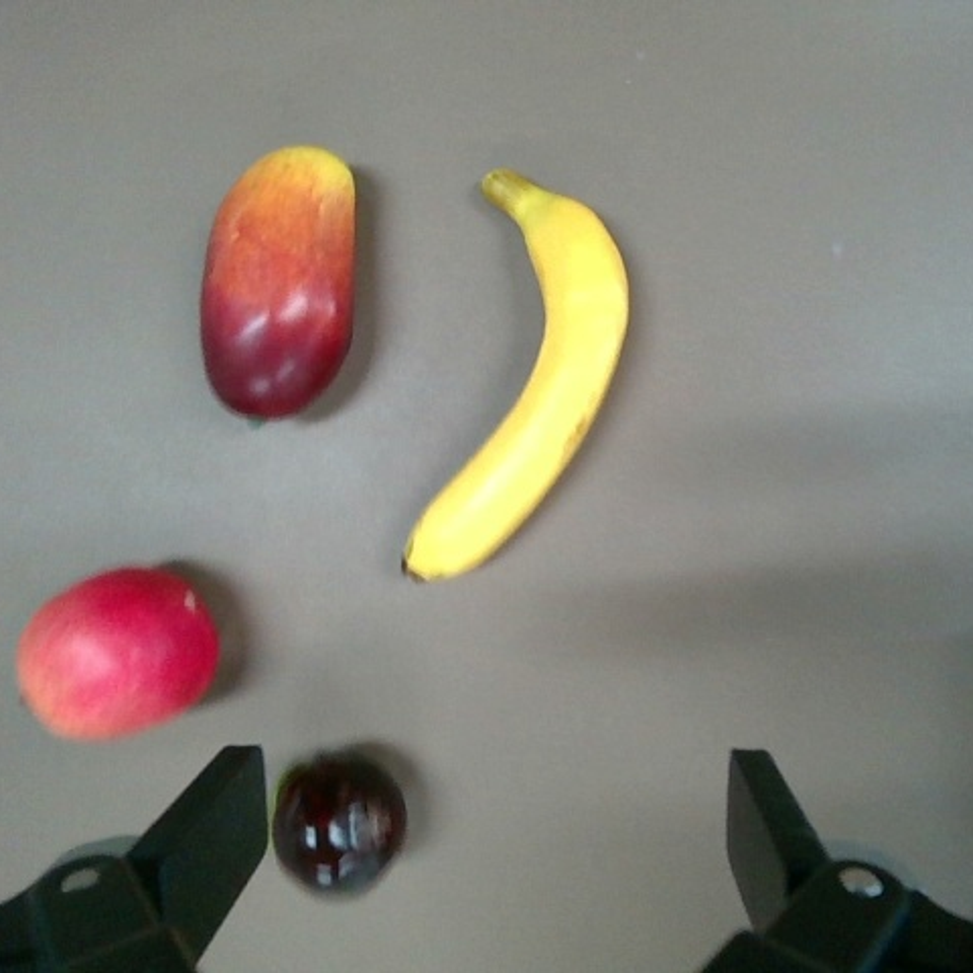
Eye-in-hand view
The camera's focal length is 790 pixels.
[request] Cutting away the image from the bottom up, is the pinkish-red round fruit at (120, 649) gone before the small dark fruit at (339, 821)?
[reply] no
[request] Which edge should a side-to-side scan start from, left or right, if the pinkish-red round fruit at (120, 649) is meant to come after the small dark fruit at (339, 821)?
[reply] right
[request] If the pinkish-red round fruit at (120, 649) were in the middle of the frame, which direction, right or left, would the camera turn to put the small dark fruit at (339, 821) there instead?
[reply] right
